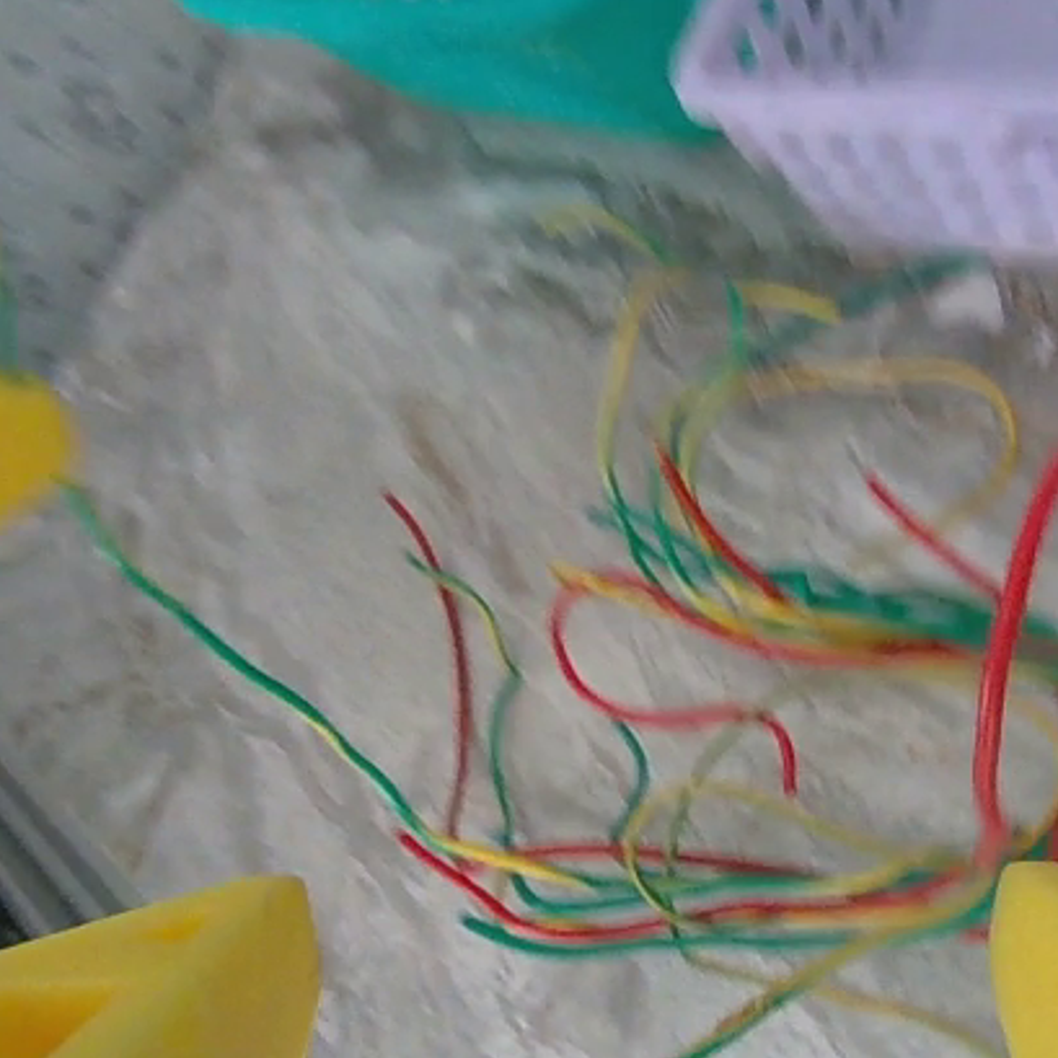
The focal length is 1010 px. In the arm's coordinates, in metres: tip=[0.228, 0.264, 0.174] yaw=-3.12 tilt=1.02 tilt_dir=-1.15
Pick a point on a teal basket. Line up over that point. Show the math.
Teal basket: pixel (521, 16)
Where the gripper would land: (1056, 976)
Offset right in the picture ≈ -0.066 m
Offset up in the picture ≈ 0.230 m
Picture right, in the arm's axes = (cos(yaw), sin(yaw)) = (cos(-3.12), sin(-3.12)) = (-1.000, -0.022)
Picture up, in the arm's axes = (-sin(yaw), cos(yaw)) = (0.022, -1.000)
Move = offset right × picture right + offset up × picture up = -0.066 × (-1.000, -0.022) + 0.230 × (0.022, -1.000) = (0.071, -0.229) m
Target = tip + move = (0.228, 0.264) + (0.071, -0.229) = (0.299, 0.035) m
Distance to move = √(0.071² + (-0.229)²) = 0.240 m
Lined up to begin with (within 0.02 m)? 0.240 ≥ 0.02, so no
